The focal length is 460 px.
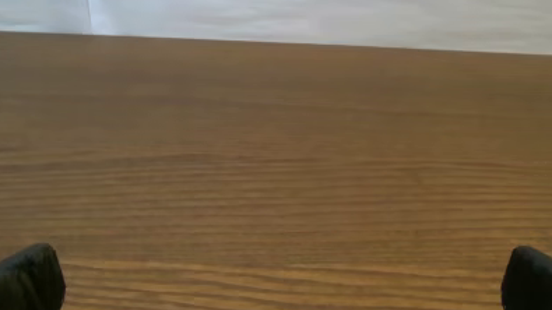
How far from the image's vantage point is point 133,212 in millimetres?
354

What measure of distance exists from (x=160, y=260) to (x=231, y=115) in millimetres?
194

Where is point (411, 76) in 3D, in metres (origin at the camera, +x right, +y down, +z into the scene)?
(0.170, -0.099, 0.566)

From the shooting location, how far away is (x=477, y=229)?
1.176 ft

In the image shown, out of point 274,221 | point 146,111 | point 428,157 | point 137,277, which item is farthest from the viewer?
point 146,111

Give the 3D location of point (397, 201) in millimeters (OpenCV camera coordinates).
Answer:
(100, 38, 379)

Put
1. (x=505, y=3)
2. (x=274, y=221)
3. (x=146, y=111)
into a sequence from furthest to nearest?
(x=505, y=3) → (x=146, y=111) → (x=274, y=221)

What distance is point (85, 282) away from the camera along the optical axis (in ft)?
0.991

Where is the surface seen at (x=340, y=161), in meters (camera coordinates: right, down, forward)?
(0.059, 0.005, 0.421)

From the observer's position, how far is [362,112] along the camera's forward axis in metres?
0.492

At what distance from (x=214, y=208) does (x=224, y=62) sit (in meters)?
0.264

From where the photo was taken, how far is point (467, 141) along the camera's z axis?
0.457 meters

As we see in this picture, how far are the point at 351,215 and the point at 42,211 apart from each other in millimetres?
237

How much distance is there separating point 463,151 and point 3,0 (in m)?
0.595

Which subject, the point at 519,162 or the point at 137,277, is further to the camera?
the point at 519,162

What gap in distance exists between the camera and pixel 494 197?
0.390 m

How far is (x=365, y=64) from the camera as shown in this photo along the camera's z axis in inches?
23.03

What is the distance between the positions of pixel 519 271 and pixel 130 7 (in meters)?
0.601

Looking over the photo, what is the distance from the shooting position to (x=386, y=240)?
1.129ft

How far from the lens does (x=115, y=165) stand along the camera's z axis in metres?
0.399

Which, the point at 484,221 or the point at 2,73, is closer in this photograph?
the point at 484,221

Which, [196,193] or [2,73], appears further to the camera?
[2,73]
